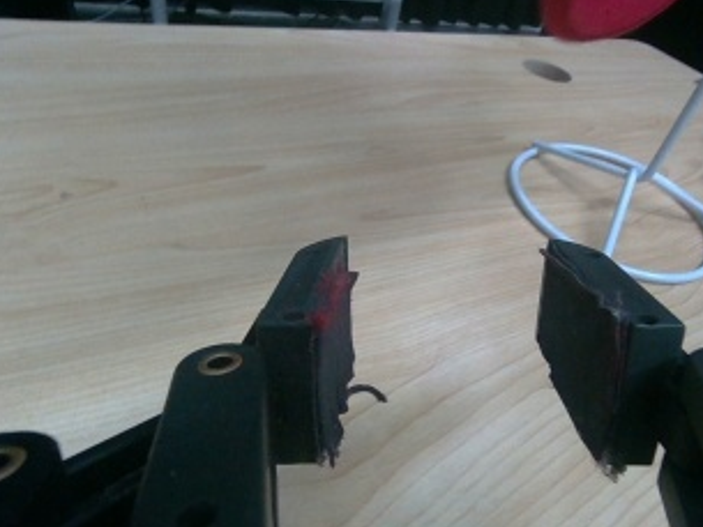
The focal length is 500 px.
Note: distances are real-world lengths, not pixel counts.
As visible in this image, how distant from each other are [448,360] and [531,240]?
0.340 feet

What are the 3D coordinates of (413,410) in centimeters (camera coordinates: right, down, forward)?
(2.3, 5.4, 18.1)

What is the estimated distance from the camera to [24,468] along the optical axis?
0.189ft

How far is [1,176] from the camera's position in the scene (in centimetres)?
24.2

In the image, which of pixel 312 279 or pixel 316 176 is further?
pixel 316 176

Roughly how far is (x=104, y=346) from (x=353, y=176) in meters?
0.155

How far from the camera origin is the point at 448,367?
0.198m

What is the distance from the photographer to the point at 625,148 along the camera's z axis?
37.4cm

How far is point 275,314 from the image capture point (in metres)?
0.078

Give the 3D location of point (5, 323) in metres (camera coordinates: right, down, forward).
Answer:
(-0.120, 0.021, 0.187)

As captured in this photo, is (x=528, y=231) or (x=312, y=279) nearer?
(x=312, y=279)

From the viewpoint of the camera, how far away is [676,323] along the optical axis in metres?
0.069

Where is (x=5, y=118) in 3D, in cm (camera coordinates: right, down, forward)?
(-17.7, -7.5, 27.5)

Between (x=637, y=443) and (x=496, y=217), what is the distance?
0.701 ft

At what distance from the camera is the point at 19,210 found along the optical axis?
8.98 inches

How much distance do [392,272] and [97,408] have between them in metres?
0.127

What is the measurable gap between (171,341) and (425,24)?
2.492 meters

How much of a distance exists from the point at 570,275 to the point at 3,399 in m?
0.173

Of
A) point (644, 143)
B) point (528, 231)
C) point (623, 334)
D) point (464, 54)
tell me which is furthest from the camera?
point (464, 54)

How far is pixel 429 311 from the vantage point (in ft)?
0.716

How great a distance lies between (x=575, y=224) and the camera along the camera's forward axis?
0.934 ft

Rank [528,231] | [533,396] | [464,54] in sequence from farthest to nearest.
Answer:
1. [464,54]
2. [528,231]
3. [533,396]
